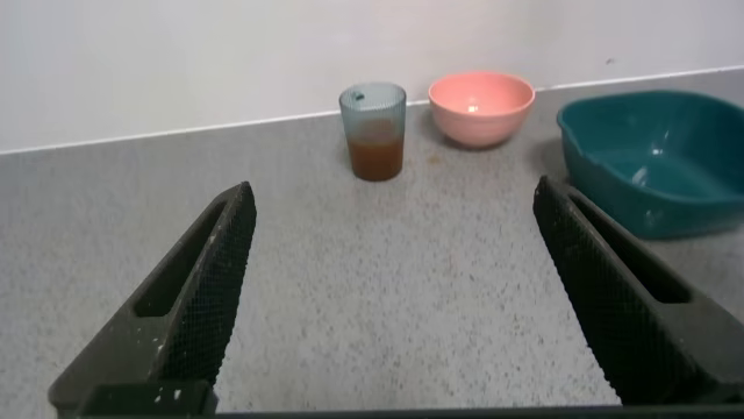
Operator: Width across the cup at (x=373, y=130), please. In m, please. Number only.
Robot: 0.073
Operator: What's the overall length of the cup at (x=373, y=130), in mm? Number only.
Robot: 130
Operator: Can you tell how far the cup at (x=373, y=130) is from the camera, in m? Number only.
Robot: 0.455
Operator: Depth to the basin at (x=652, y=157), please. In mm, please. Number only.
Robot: 491
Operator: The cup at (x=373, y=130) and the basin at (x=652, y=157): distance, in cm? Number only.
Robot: 37.2
